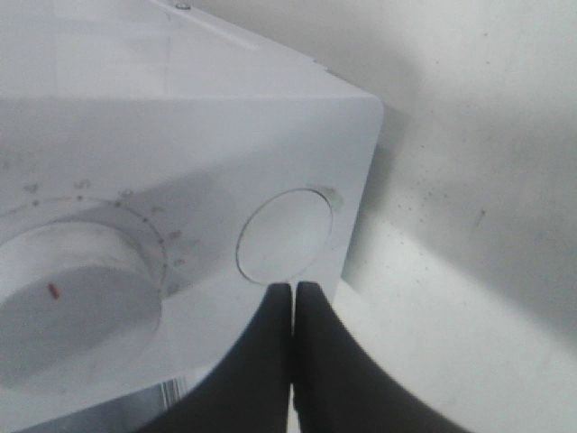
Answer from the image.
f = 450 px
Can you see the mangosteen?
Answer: No
Point to the big dial. Write "absent" for anything that's not in the picture.
Answer: (72, 288)
Find a round button and give the pixel. Write "absent" for anything that's not in the picture.
Answer: (286, 237)
